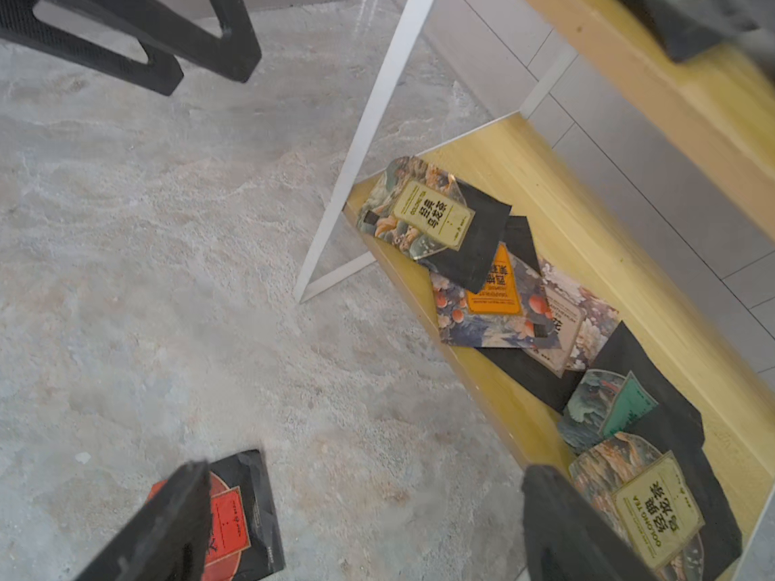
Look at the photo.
The straight-line distance between the gripper tips and the red tea bag @ (x=245, y=517) is 11.5 in.
